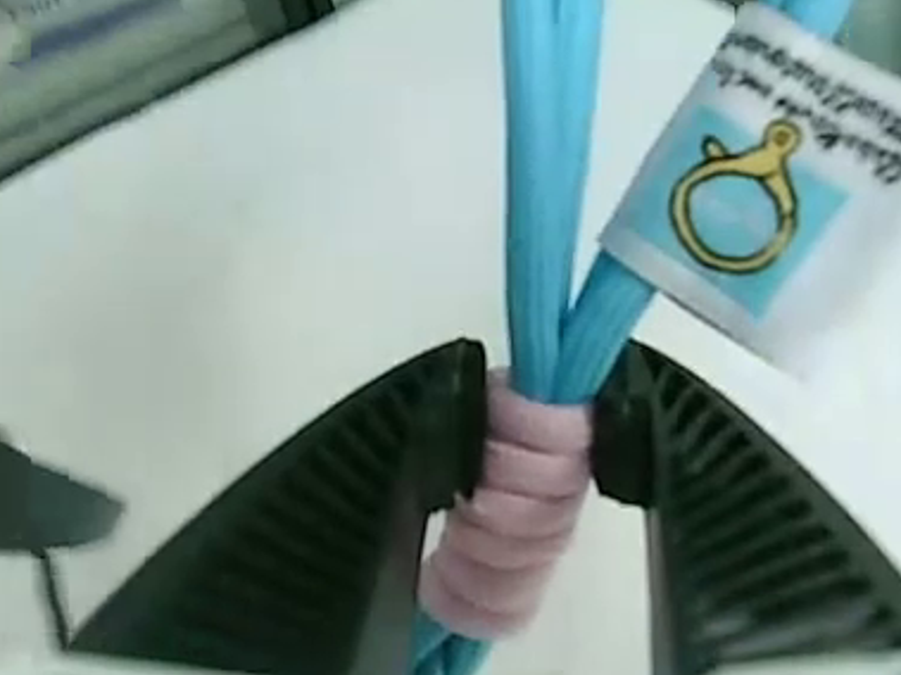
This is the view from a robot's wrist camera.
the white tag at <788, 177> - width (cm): 3
